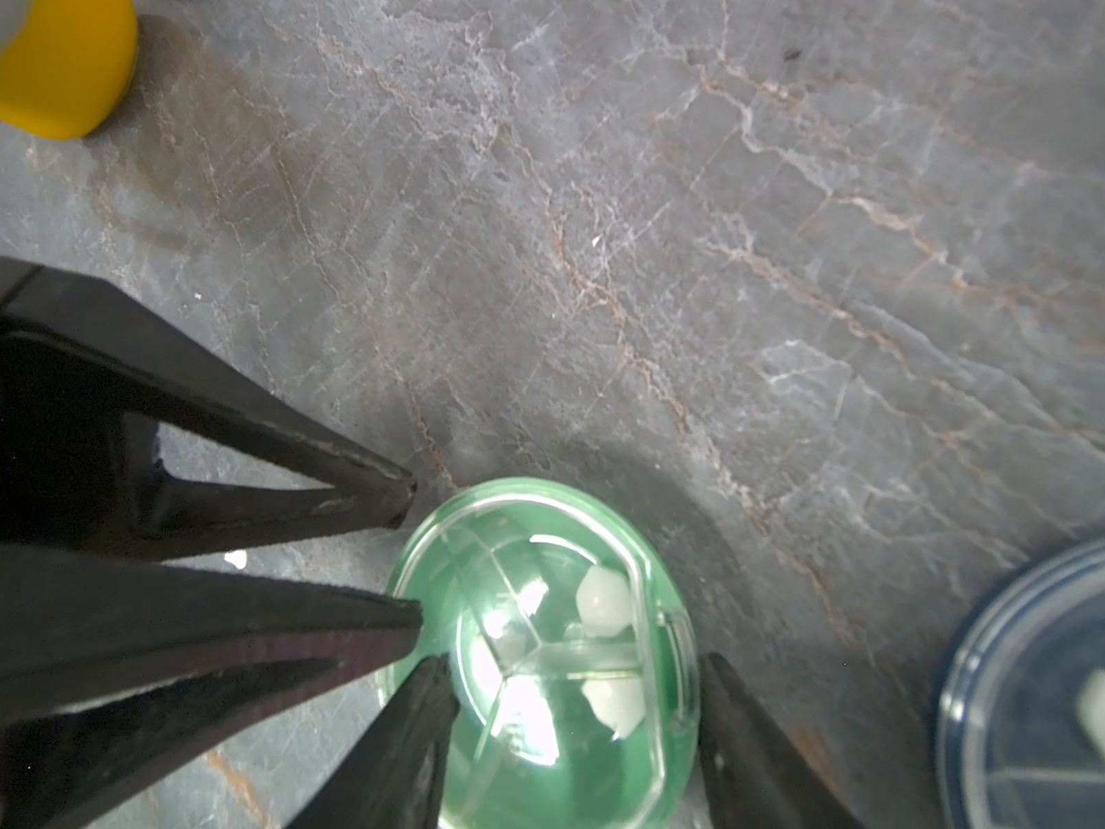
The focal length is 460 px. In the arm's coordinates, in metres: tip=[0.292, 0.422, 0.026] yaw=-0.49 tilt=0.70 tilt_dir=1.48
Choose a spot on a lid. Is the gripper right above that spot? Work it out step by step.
Lid: pixel (554, 611)
Spot straight below the gripper: (586, 663)
Gap right in the picture ~ -0.009 m
Gap up in the picture ~ 0.010 m
Picture right, in the arm's axes = (cos(yaw), sin(yaw)) = (cos(-0.49), sin(-0.49)) = (0.882, -0.471)
Picture up, in the arm's axes = (-sin(yaw), cos(yaw)) = (0.471, 0.882)
Move = gap right * picture right + gap up * picture up = -0.009 * (0.882, -0.471) + 0.010 * (0.471, 0.882) = (-0.003, 0.013) m
Target = tip + move = (0.292, 0.422) + (-0.003, 0.013) = (0.289, 0.435) m
Distance to move = sqrt((-0.003)**2 + 0.013**2) = 0.013 m
Lined up (within 0.02 m)? 0.013 < 0.02, so yes
